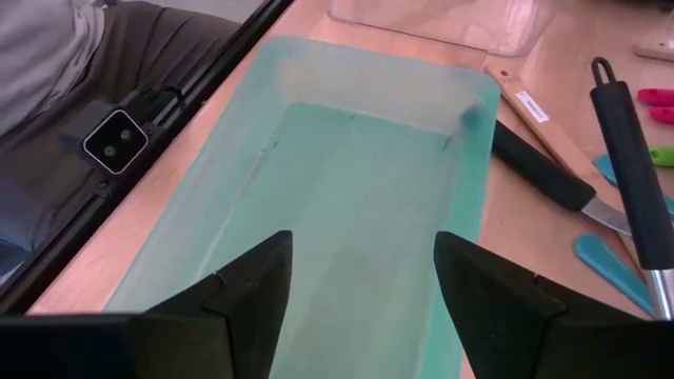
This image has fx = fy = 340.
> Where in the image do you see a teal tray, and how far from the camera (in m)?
x=348, y=167, 0.300 m
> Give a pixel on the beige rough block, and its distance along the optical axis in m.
no beige rough block in this image
